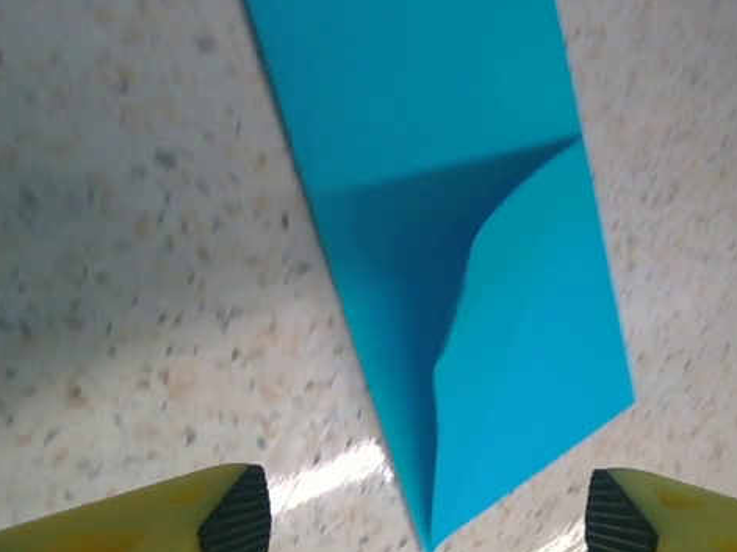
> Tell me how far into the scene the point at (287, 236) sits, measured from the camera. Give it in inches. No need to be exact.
6 inches, roughly.
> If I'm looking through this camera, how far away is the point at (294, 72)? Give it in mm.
143 millimetres from the camera.
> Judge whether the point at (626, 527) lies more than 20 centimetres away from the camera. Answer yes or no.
no
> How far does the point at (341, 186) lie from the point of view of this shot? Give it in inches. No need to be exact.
Roughly 6 inches.
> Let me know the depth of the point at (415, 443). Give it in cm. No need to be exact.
About 17 centimetres.
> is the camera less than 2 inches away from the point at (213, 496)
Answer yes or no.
no
